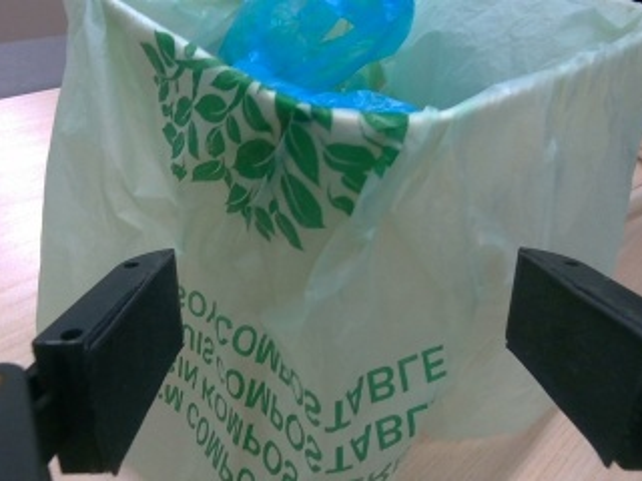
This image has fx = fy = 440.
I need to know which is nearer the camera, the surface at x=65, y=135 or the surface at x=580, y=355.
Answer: surface at x=580, y=355
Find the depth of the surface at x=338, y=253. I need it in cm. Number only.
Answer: 8.5
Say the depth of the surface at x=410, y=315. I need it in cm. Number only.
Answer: 9.5
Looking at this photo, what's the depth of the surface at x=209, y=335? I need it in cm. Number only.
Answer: 12.8
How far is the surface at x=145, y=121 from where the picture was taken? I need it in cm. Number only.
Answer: 11.3
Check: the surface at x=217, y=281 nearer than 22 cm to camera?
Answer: yes
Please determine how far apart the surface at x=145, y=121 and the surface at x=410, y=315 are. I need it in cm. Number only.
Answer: 8.3
